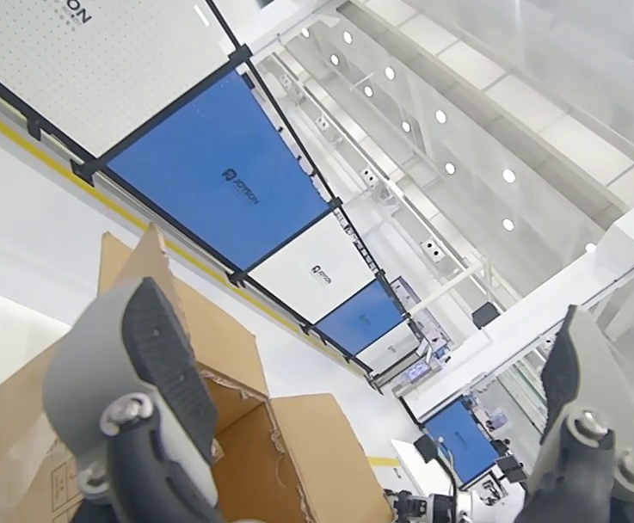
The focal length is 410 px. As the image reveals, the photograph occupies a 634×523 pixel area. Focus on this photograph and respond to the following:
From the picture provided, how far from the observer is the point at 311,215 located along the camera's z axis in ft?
11.951

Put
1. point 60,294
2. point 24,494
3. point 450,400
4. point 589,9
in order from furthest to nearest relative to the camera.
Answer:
point 450,400 → point 589,9 → point 60,294 → point 24,494

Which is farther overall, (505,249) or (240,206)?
(505,249)

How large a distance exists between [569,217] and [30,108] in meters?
6.708

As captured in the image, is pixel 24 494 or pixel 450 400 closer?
pixel 24 494

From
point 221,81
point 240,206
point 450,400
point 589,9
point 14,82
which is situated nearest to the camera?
point 14,82

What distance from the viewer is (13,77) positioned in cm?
208.9

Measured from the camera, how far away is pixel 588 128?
542.3 centimetres

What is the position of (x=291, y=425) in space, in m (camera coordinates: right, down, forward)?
(-0.039, 0.246, 0.609)

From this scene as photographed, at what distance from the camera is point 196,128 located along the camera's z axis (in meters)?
2.660

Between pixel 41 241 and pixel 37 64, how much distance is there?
91.4 centimetres

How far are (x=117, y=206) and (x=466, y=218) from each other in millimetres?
6922

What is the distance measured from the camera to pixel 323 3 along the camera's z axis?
8281 mm

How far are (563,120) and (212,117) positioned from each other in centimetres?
523.9

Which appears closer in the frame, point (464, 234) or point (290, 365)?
point (290, 365)

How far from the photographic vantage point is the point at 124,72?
2.268 meters

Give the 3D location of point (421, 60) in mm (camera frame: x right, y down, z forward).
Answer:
(1912, -3725, 7589)

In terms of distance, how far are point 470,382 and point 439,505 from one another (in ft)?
18.583

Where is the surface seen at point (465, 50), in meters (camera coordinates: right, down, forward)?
(2.446, -3.516, 6.706)

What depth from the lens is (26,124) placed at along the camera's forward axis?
235.6cm

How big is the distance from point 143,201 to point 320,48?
760.8cm

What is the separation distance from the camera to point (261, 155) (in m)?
3.001

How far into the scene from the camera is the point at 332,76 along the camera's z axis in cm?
925.1
